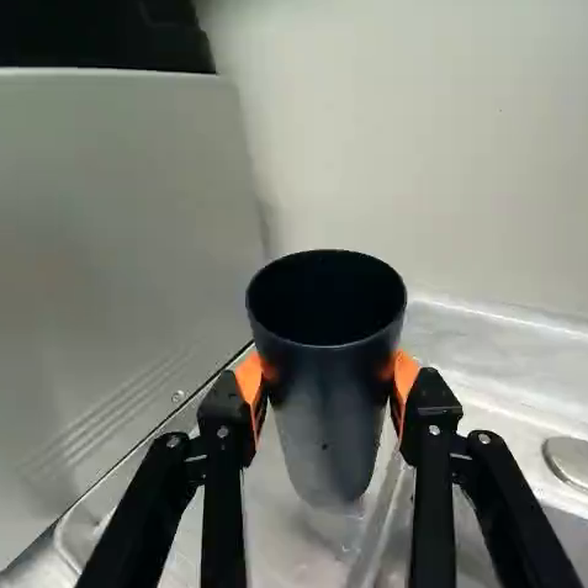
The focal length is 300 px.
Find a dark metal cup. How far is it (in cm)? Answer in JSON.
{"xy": [327, 310], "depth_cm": 19.1}
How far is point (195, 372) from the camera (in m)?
0.33
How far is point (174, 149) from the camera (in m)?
0.25
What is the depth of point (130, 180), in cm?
22.4
